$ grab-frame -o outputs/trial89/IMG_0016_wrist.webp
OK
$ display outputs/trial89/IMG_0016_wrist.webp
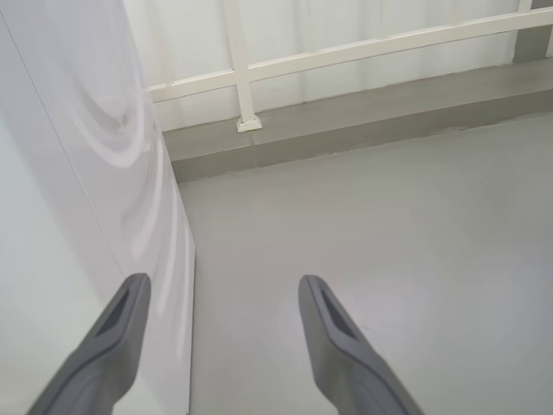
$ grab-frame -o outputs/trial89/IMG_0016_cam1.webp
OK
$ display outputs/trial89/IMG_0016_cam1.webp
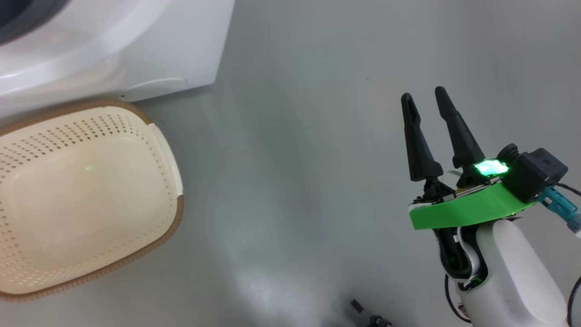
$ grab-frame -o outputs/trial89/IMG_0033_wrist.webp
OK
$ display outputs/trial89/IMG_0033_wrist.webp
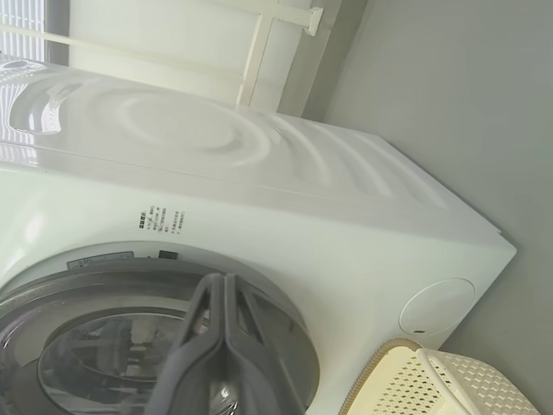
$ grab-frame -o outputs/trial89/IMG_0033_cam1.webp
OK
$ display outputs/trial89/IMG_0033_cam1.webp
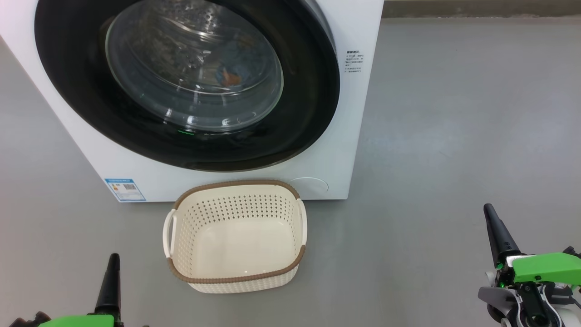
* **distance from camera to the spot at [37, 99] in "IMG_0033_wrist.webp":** 50 cm
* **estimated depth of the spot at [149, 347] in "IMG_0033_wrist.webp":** 49 cm
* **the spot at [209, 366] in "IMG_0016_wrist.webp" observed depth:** 57 cm
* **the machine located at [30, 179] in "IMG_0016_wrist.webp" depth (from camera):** 23 cm
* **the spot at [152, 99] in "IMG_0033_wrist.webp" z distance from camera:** 66 cm
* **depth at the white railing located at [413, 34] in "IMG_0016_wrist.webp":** 117 cm
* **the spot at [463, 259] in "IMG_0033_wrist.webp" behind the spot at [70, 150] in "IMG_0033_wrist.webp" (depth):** 13 cm
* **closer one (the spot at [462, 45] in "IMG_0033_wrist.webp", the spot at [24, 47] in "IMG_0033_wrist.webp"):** the spot at [462, 45] in "IMG_0033_wrist.webp"
